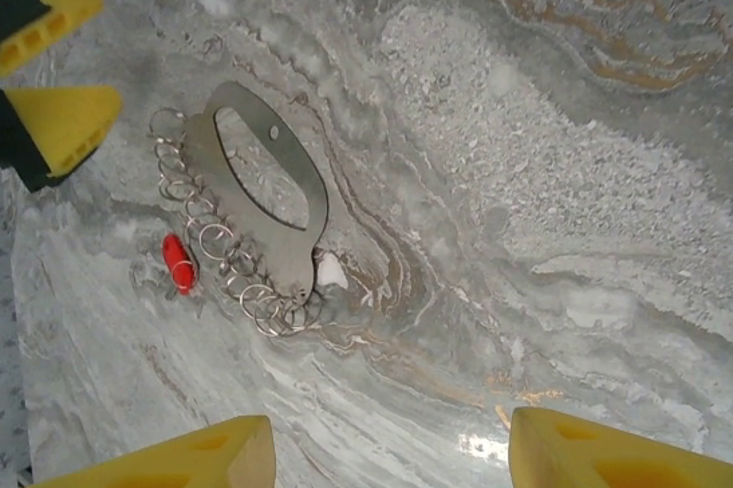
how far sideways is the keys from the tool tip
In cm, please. 13.8 cm to the left
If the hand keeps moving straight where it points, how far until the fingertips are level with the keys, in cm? 24.0 cm
